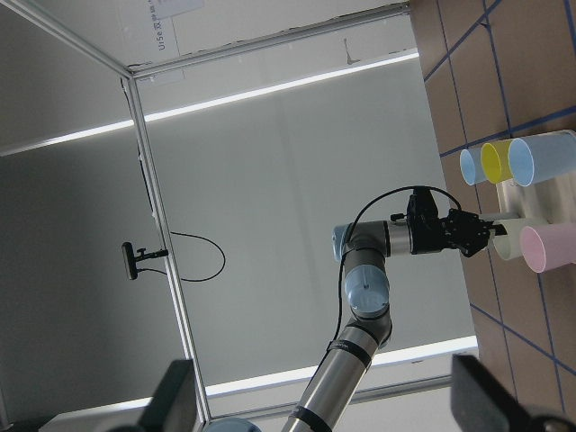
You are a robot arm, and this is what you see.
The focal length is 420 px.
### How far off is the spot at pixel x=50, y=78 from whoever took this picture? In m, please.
about 2.34 m

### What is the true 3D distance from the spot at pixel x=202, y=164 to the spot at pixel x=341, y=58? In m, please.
about 0.94 m

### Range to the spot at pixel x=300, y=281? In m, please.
about 2.30 m

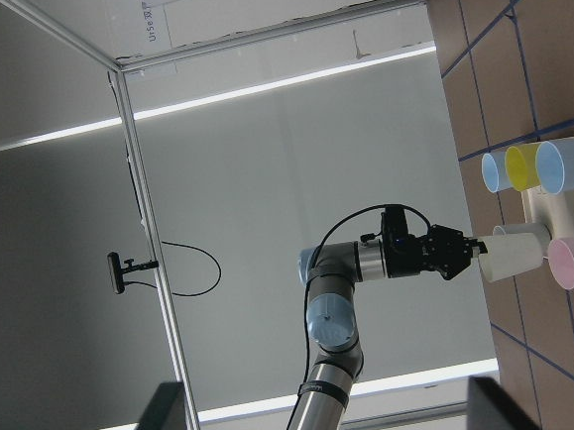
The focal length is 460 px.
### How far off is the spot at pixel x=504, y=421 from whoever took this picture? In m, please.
about 0.12 m

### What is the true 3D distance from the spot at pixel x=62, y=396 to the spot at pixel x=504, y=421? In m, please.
about 2.87 m

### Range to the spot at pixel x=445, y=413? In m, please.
about 1.37 m

